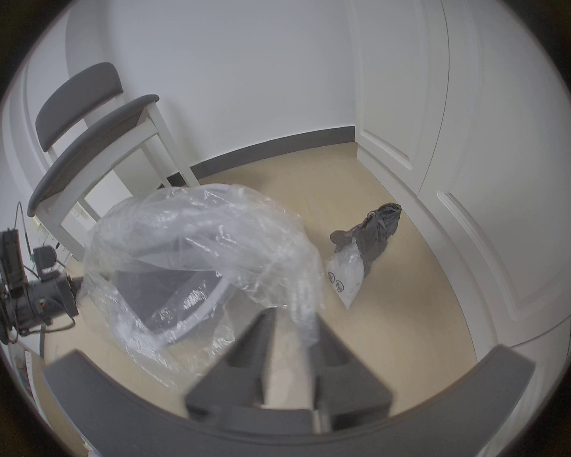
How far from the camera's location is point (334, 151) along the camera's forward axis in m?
0.72

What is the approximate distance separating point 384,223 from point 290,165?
0.57 m

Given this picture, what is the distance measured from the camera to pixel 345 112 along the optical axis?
646 millimetres

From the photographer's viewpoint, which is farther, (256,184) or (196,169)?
(196,169)

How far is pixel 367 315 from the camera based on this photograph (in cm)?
26.3

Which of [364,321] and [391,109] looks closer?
[364,321]

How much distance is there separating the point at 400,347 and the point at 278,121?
0.93 meters

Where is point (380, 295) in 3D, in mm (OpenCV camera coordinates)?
(202, 142, 281)

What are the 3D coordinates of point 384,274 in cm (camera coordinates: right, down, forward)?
(22.7, 10.3, 30.8)

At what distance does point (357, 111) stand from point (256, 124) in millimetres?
469

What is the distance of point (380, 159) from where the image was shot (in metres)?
0.44

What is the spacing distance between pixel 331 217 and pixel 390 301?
272mm

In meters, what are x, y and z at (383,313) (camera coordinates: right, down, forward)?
(0.200, 0.172, 0.257)

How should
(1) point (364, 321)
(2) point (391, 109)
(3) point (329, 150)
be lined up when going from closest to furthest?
(1) point (364, 321) → (2) point (391, 109) → (3) point (329, 150)

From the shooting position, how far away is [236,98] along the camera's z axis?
55.9cm

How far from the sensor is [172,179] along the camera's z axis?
79.8 centimetres

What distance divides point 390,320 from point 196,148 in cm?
104.0

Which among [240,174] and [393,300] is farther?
[240,174]

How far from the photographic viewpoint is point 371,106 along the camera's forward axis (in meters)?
0.37

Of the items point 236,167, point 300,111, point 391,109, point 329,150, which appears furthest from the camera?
point 236,167

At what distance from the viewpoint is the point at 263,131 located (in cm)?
70.1

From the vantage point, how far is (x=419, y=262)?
300 millimetres

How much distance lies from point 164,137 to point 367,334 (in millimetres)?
612
